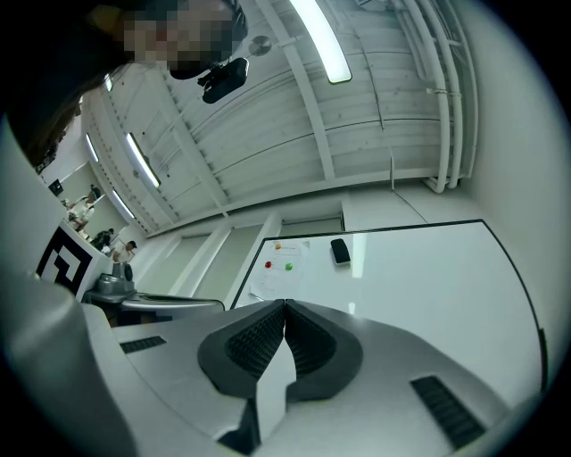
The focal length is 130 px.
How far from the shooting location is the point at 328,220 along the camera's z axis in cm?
156.3

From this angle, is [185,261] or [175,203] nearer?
[185,261]

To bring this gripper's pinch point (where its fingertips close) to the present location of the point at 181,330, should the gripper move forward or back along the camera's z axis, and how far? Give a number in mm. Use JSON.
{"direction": "back", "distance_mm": 55}

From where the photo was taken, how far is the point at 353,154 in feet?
4.327

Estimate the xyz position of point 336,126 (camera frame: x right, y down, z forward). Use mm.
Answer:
(552, -1130, 1171)

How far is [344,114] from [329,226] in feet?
4.012

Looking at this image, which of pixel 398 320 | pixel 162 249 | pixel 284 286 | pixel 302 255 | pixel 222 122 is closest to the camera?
pixel 398 320

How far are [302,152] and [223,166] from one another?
1.188 m

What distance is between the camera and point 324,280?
454 mm

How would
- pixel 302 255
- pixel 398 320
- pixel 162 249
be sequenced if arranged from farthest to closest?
pixel 162 249 → pixel 302 255 → pixel 398 320

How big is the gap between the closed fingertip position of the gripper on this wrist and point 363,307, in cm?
37.2

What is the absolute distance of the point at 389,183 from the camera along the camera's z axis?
134.4cm

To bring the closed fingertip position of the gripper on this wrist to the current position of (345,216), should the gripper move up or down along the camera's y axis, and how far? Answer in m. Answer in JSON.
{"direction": "up", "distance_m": 0.198}

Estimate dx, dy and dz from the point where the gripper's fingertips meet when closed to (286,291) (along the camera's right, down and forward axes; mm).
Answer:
(14, 164, 366)

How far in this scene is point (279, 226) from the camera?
1731 millimetres

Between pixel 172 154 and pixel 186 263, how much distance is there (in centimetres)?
193.7

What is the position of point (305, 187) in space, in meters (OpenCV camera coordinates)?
(0.245, -0.528, 1.549)

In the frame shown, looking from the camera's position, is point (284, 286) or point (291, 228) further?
point (291, 228)

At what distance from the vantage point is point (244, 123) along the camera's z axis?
1338mm

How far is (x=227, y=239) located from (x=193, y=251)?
0.861m

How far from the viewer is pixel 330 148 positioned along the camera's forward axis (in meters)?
1.350

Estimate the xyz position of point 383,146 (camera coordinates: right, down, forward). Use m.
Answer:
(1.087, -0.947, 1.153)

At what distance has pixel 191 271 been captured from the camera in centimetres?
145.3

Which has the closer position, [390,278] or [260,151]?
[390,278]

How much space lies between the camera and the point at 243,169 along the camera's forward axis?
1775 millimetres

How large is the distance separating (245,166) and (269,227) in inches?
38.20

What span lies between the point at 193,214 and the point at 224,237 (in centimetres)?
143.8
